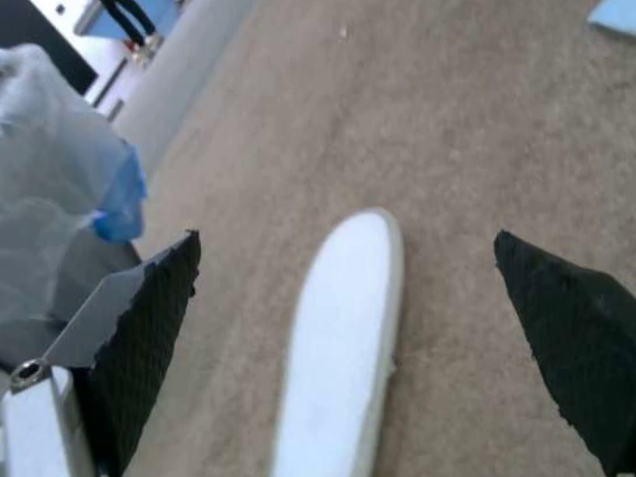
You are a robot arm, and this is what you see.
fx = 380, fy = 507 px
How far back from the lens is the spot at (86, 182)?
Answer:
roughly 39.7 centimeters
The spot at (50, 81) from the spot at (86, 182), distance?
Answer:
roughly 8.4 centimeters
The spot at (90, 273) is how far from the camera?
Answer:
roughly 42.6 centimeters
What is the depth value of the spot at (88, 175)?
Answer:
roughly 39.9 centimeters
